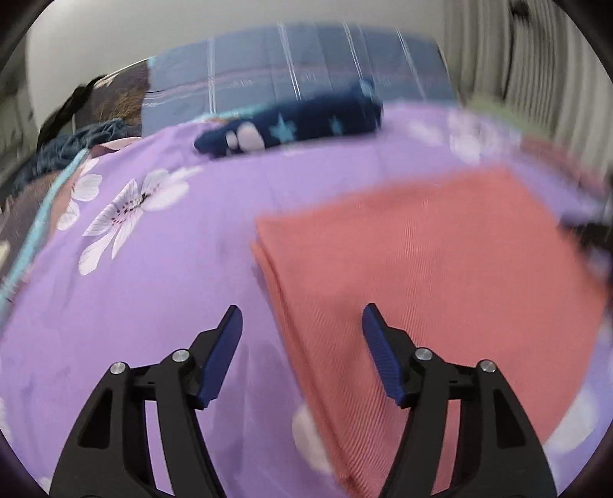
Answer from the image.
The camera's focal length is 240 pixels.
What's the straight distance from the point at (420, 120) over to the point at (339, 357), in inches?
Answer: Estimated: 25 inches.
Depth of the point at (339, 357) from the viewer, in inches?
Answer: The camera is 5 inches from the point at (339, 357).
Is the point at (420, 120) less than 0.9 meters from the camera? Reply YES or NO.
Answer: YES
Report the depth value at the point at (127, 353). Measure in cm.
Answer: It's about 12 centimeters away.
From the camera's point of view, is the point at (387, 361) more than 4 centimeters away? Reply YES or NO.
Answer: YES
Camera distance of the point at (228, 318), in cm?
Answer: That's 10 centimeters.
